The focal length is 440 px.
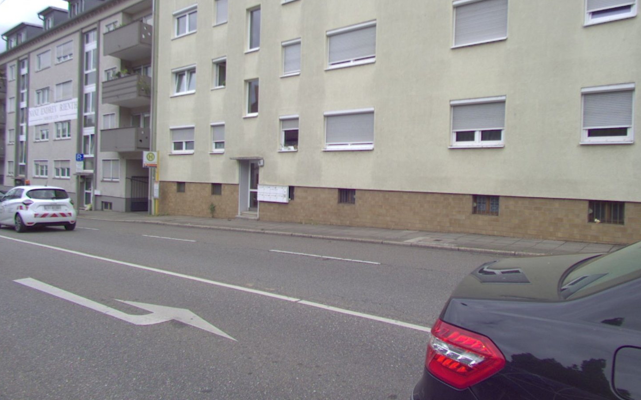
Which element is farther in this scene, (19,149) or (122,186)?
(19,149)

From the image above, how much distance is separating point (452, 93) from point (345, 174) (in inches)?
179

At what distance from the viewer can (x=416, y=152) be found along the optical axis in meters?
13.7

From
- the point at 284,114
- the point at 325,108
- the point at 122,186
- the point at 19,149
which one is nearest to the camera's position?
the point at 325,108

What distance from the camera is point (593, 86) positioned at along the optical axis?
10.6 metres

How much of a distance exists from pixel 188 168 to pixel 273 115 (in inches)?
249

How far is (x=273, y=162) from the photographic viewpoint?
704 inches

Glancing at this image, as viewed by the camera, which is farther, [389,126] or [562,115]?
[389,126]

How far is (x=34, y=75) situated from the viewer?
116 feet

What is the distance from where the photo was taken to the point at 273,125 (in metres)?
17.8

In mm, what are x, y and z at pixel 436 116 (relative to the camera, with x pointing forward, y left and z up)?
(13248, -3525, 2465)

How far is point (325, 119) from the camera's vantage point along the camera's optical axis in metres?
16.2

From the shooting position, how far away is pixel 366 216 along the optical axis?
15.0 m

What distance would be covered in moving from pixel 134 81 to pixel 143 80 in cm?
50

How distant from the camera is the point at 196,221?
774 inches

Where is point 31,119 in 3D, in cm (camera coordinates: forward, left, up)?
(3577, 2339, 635)

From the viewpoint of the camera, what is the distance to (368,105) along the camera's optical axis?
48.6 feet

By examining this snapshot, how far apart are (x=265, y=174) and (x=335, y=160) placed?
3.64 meters

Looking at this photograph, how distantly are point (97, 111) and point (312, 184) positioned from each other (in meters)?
18.8

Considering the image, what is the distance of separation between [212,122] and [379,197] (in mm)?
9623

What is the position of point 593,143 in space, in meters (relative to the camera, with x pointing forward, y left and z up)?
(10.63, -6.69, 1.34)

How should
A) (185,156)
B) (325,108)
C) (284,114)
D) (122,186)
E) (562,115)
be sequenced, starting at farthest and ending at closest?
(122,186)
(185,156)
(284,114)
(325,108)
(562,115)

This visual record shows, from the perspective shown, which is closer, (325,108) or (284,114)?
(325,108)
